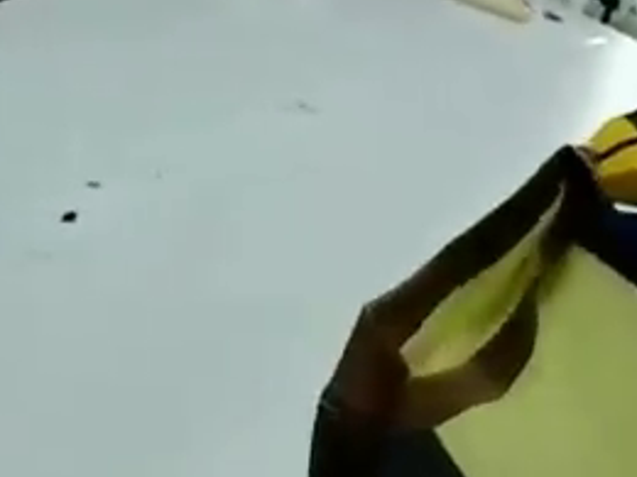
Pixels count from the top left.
Q: Hey, which is nearer the camera, the point at x=422, y=209 or the point at x=135, y=201?
A: The point at x=135, y=201.
Q: camera-to-point at x=493, y=167 minus camera-to-point at x=635, y=155? Roughly is fine.
A: 21 cm.
Q: So how far away from us is the point at x=344, y=199 in this picture? Roughly is fine.
A: 34 cm.
Q: depth of the point at x=72, y=370
Roughly is fine.
A: 20 cm.
Q: Depth of the point at x=251, y=414 from the viewer? Roughly is fine.
A: 20 cm.
Q: I want to know how far the point at x=344, y=199 is from the point at x=72, y=370. Roughly is fine.
A: 20 cm.
